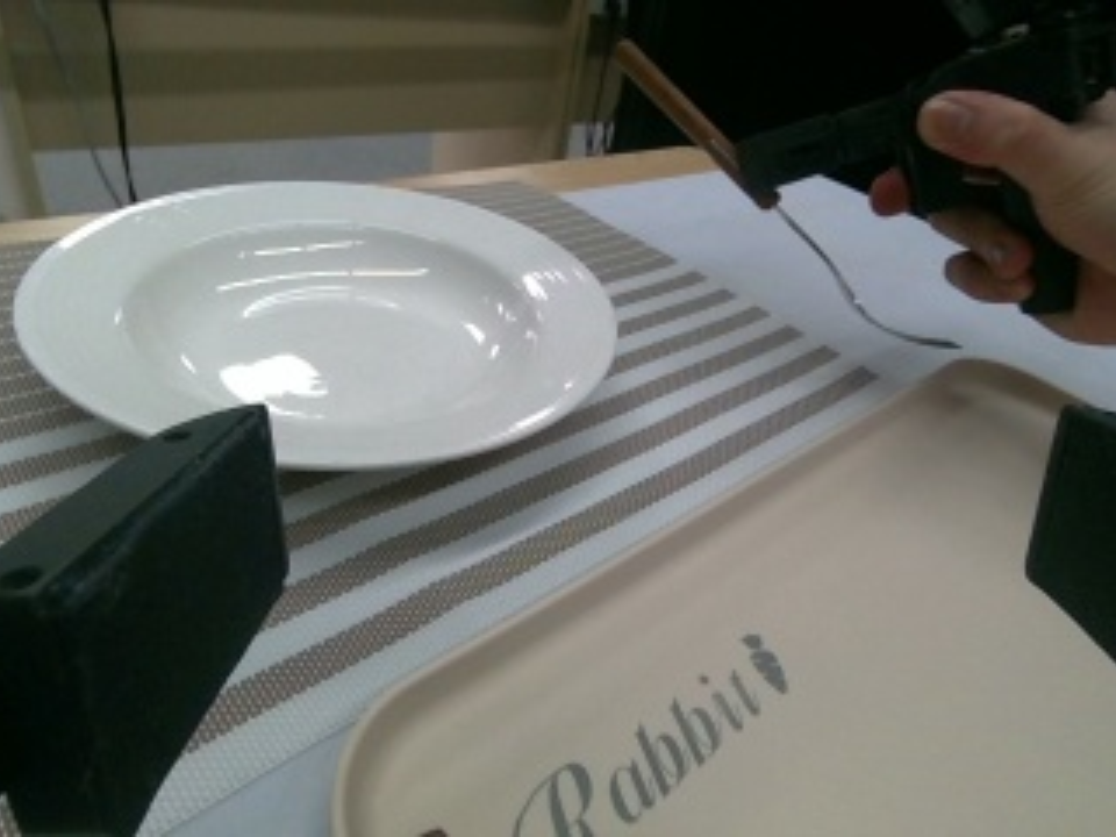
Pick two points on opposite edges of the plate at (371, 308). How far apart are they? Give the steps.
Real size ~ 20.2 cm
Edge pixels: (15, 326), (615, 326)
Size in the image = 615 - 15 = 600 px
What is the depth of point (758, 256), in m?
0.49
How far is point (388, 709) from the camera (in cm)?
17.8
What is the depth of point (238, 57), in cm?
137.5
